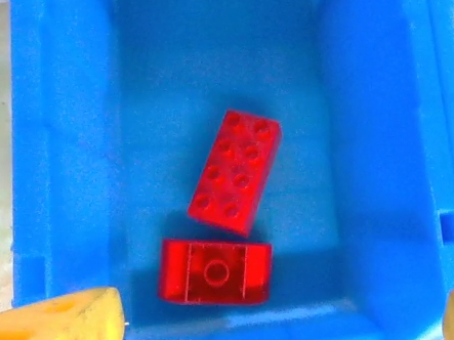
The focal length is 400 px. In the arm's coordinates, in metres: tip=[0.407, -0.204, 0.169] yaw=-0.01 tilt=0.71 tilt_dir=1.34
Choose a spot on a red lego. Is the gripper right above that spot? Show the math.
Red lego: at (235, 173)
Spot straight below the gripper: (239, 252)
Offset right in the image ≈ -0.004 m
Offset up in the image ≈ 0.042 m
Image right, in the arm's axes = (cos(yaw), sin(yaw)) = (cos(-0.01), sin(-0.01)) = (1.000, -0.010)
Image up, in the arm's axes = (-sin(yaw), cos(yaw)) = (0.010, 1.000)
Move = offset right · image right + offset up · image up = -0.004 · (1.000, -0.010) + 0.042 · (0.010, 1.000) = (-0.004, 0.042) m
New position = tip + move = (0.407, -0.204) + (-0.004, 0.042) = (0.403, -0.162) m
Distance to move = √((-0.004)² + 0.042²) = 0.042 m
Lined up (within 0.02 m)? 0.042 ≥ 0.02, so no
